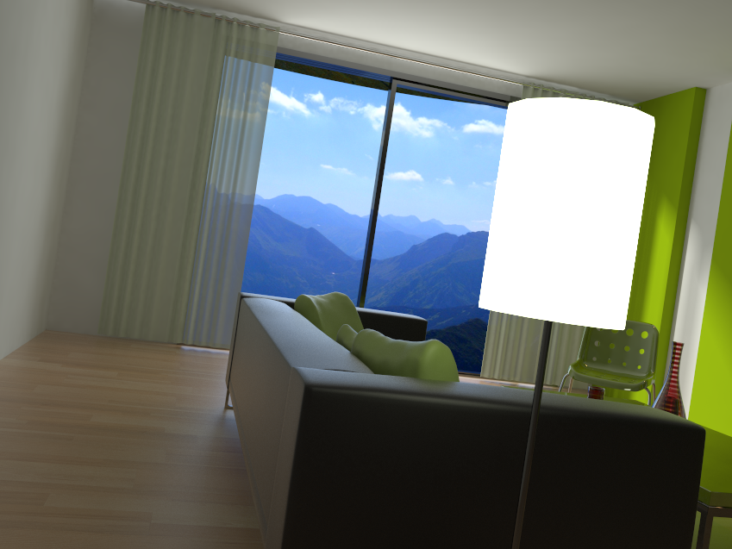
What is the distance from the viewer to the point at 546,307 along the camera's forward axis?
1345mm

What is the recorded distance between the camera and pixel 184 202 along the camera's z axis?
5.93 metres

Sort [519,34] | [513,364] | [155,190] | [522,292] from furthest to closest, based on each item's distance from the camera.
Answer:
1. [513,364]
2. [155,190]
3. [519,34]
4. [522,292]

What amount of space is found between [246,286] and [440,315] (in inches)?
126

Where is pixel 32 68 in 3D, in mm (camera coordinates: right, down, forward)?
(-1828, -1131, 4218)

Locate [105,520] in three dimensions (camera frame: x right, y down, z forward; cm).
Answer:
(-79, 75, 237)

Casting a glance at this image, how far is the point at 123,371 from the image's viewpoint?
185 inches

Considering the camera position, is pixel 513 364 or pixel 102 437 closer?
pixel 102 437

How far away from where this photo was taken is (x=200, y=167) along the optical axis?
594cm

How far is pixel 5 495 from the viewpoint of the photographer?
245cm

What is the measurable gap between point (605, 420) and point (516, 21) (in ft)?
12.9

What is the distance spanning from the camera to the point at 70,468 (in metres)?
2.80

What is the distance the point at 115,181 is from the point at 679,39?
166 inches

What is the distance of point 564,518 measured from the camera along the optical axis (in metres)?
1.77

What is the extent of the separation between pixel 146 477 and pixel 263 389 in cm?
74

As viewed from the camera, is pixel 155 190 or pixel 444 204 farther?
pixel 444 204

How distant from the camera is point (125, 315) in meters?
5.89

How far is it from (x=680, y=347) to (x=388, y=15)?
10.9 feet

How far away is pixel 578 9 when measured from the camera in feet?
15.5

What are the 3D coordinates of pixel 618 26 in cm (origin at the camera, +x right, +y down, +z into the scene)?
(165, -162, 491)

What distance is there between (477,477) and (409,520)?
0.59ft

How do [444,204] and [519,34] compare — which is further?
[444,204]

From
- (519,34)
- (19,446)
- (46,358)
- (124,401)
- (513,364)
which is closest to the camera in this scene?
(19,446)
